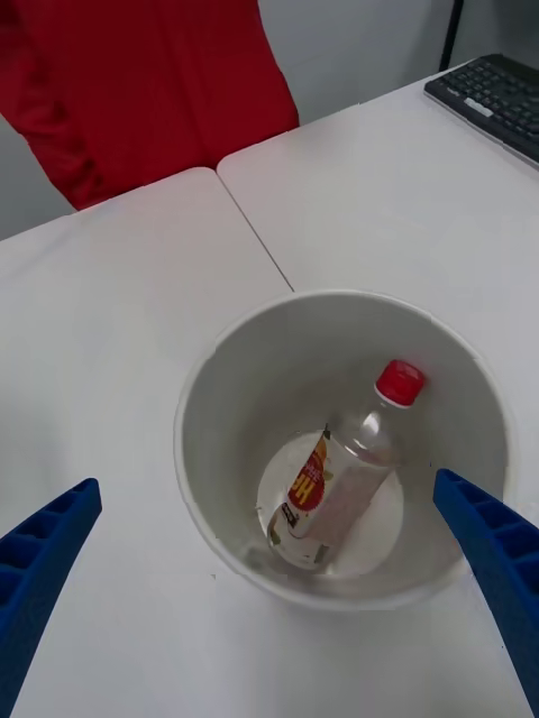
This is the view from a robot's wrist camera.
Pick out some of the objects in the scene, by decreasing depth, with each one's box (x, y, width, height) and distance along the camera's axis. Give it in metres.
1. black keyboard: [424, 55, 115, 108]; 0.757 m
2. red chair: [0, 0, 298, 209]; 0.680 m
3. white bucket: [174, 292, 338, 318]; 0.379 m
4. clear plastic bottle: [267, 360, 157, 211]; 0.339 m

